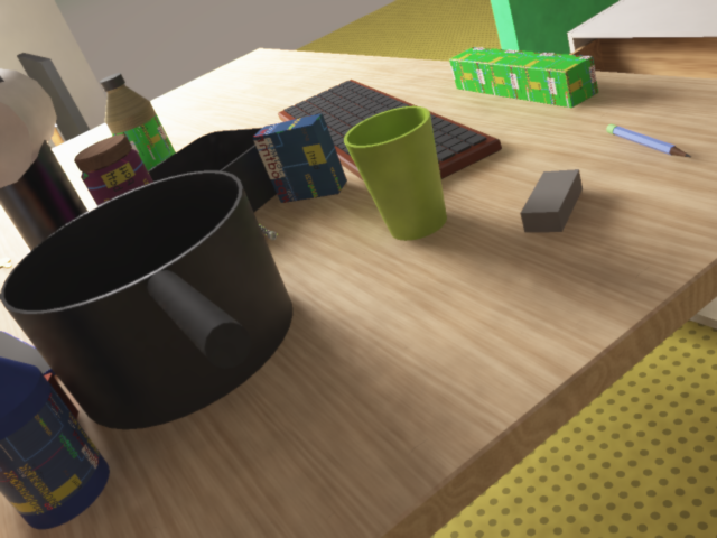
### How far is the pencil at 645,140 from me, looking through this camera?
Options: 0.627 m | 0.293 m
0.627 m

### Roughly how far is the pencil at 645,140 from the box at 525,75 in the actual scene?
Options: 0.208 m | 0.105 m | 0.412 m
0.208 m

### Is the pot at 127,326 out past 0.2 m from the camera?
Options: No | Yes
Yes

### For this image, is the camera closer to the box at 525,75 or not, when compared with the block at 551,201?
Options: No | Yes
No

